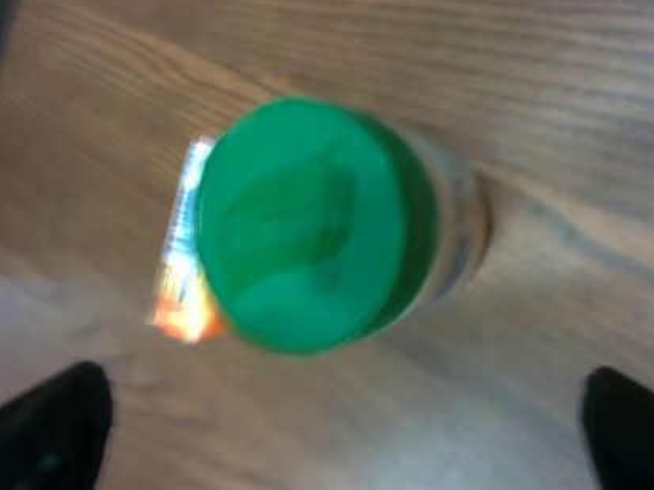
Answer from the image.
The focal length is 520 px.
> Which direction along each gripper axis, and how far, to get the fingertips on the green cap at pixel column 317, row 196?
8 mm left, 20 mm up, 42 mm forward
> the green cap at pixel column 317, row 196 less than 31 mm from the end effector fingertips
no
